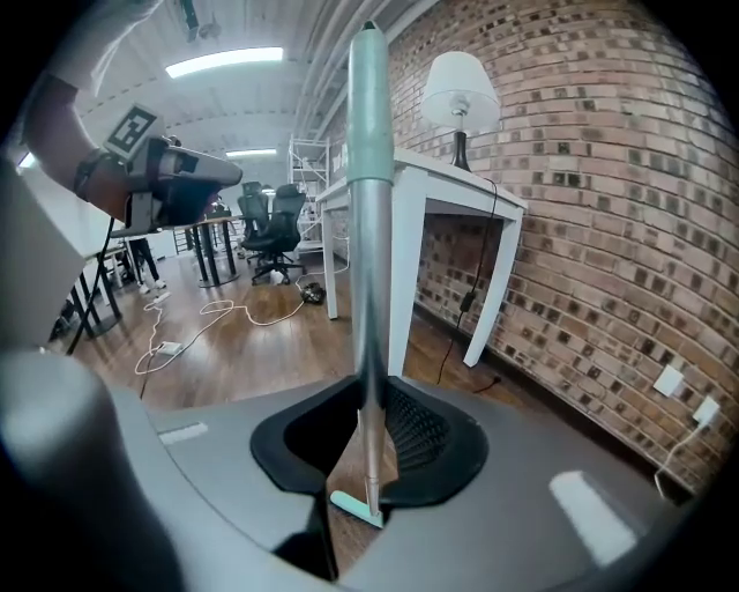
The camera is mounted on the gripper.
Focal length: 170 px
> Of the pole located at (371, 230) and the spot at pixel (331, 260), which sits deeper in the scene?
The spot at pixel (331, 260).
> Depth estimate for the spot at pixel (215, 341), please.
Around 84.5 centimetres.
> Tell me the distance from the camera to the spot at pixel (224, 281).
Around 177.5 centimetres.
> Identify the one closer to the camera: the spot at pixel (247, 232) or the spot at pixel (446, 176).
The spot at pixel (446, 176).
